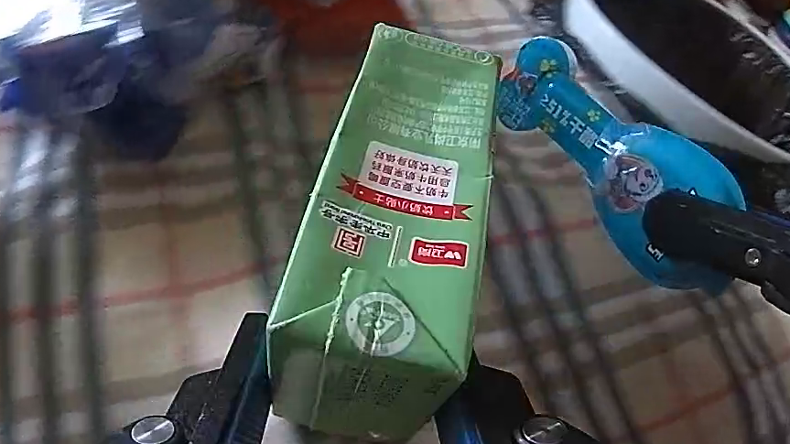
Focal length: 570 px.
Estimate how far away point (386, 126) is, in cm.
11.3
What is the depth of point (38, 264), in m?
0.145
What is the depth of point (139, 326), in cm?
14.4
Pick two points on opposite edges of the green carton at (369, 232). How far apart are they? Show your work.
True size ≈ 3.2 cm
Endpoints: (305, 214), (482, 264)
Size in the image = √((482 - 305)² + (264 - 214)²) = 184 px
